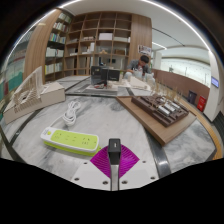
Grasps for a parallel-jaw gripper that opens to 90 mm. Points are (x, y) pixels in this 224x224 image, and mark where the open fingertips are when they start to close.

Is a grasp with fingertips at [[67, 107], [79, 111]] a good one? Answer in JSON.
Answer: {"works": true}

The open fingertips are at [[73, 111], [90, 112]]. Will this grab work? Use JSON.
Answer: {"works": false, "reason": "finger_hits_object"}

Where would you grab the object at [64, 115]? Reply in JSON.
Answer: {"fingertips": [[64, 111], [79, 112]]}

